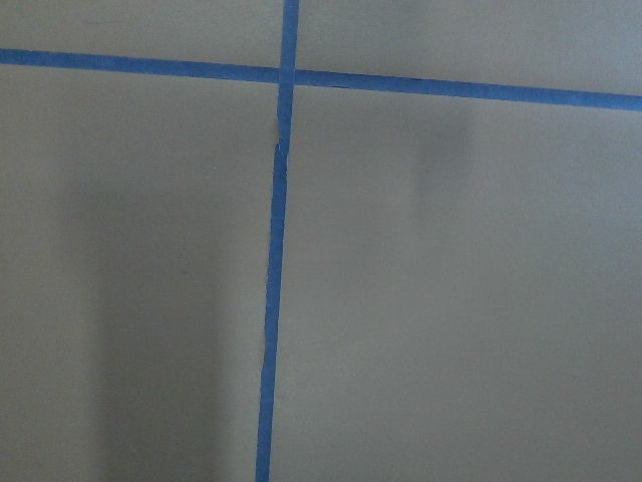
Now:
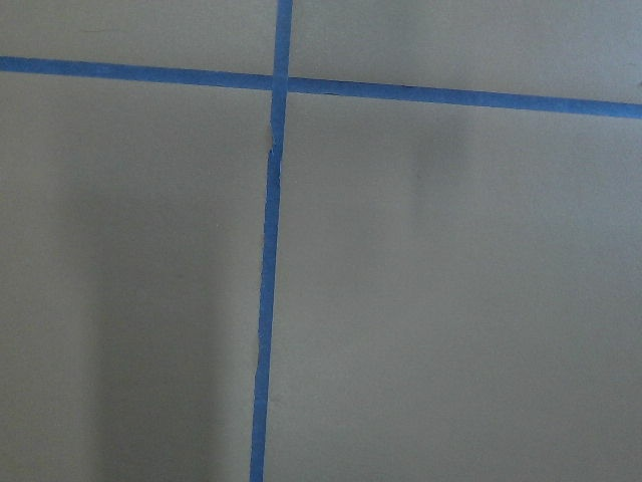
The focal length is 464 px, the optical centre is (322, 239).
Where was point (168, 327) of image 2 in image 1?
[173, 324]
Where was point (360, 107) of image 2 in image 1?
[368, 101]
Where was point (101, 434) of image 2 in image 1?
[106, 432]
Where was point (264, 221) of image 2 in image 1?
[270, 216]
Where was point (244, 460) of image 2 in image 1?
[250, 458]
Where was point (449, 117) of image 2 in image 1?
[459, 111]
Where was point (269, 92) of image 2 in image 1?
[276, 85]
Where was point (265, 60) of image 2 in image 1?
[272, 52]
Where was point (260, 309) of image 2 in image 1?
[266, 306]
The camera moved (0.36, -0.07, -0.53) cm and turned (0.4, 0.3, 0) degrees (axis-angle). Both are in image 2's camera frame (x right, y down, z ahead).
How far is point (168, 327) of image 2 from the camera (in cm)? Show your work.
Match in image 1: (173, 324)
Lens distortion: small
With the camera's turn undone = (173, 324) rotated by (-0.4, -0.3, 0) degrees = (170, 327)
Disparity in x = 170 − 168 = 2 px, too small to triangulate
Depth by eye ≈ 33.1 cm
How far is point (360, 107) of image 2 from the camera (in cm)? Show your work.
Match in image 1: (368, 101)
Lens distortion: small
With the camera's turn undone = (368, 101) rotated by (-0.4, -0.3, 0) degrees = (365, 105)
Disparity in x = 365 − 360 = 5 px, too small to triangulate
Depth by eye ≈ 32.1 cm
